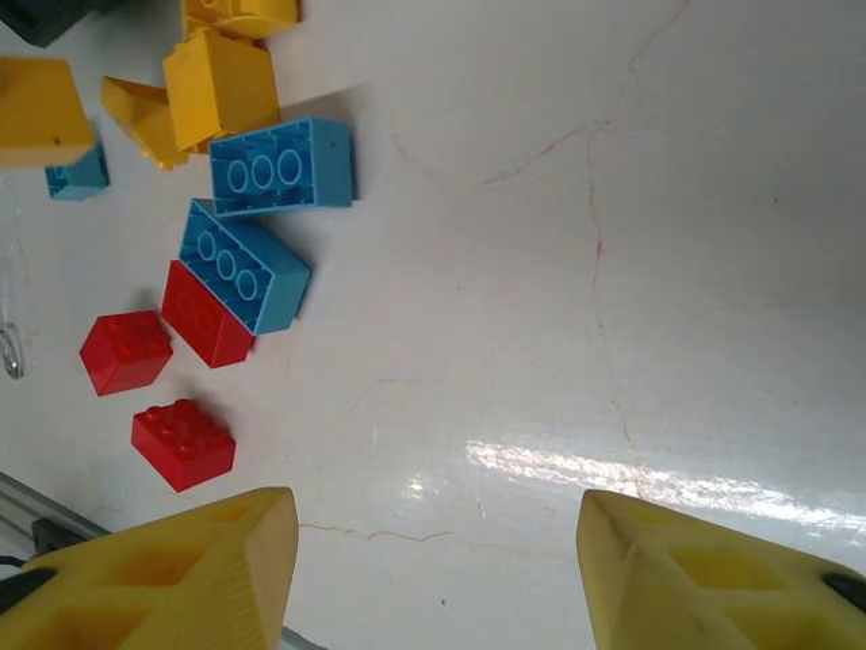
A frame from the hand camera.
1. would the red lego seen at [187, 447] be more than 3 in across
Nope
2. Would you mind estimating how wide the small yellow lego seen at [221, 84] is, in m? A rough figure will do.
The small yellow lego seen at [221, 84]: about 0.04 m.
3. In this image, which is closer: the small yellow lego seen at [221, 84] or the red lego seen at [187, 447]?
I'd say the small yellow lego.
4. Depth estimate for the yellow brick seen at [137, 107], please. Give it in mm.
Depth: 242 mm.
